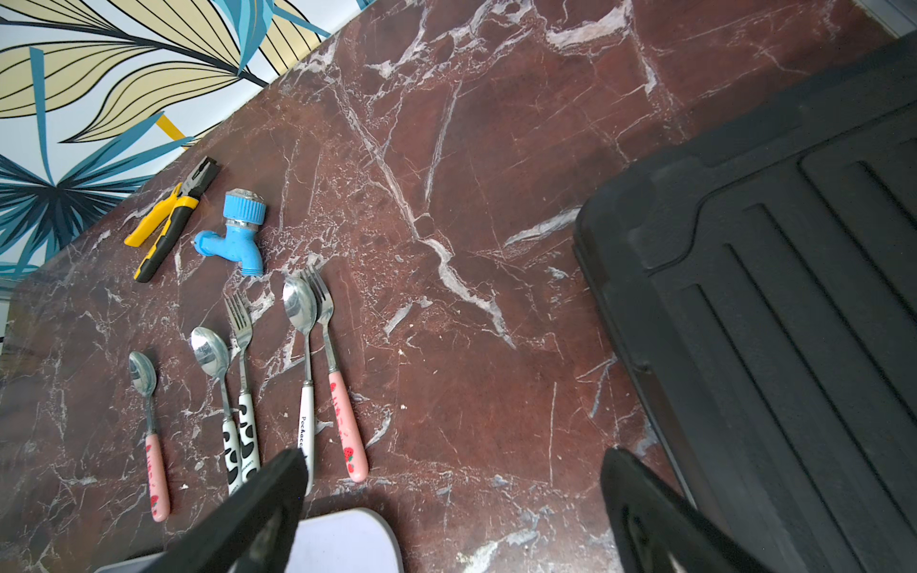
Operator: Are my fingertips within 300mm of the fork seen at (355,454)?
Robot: Yes.
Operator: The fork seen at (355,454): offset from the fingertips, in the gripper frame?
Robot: 77mm to the left, 136mm down and 105mm forward.
